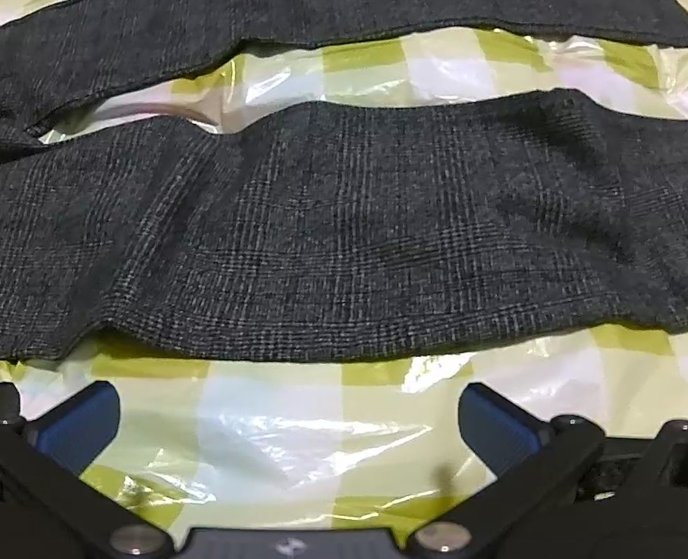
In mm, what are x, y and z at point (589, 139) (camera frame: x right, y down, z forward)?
(139, -76, 262)

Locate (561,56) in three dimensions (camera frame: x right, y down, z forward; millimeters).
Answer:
(164, -160, 335)

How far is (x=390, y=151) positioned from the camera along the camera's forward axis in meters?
0.29

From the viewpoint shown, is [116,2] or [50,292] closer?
[50,292]

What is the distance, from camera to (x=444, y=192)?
0.863ft

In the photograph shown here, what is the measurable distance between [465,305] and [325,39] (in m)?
0.23

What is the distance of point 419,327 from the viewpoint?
221 mm

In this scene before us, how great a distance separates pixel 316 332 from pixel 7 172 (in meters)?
0.23

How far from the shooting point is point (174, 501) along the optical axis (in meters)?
0.18

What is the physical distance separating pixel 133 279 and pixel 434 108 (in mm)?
197

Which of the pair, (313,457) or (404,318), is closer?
(313,457)

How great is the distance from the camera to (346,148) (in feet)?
0.96

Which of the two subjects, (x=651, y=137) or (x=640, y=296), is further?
(x=651, y=137)

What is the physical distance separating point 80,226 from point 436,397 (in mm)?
207

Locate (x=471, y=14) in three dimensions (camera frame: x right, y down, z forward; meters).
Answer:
(0.101, -0.197, 0.349)

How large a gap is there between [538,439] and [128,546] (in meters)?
0.07

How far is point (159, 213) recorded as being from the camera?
9.79 inches

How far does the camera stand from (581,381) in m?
0.20

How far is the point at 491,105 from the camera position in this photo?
0.29 meters

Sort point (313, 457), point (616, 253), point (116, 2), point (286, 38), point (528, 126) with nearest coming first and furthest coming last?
point (313, 457)
point (616, 253)
point (528, 126)
point (286, 38)
point (116, 2)

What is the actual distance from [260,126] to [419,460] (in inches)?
8.44

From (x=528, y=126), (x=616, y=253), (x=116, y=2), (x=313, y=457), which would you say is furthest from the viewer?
(x=116, y=2)

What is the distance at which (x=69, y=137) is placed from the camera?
1.045 ft
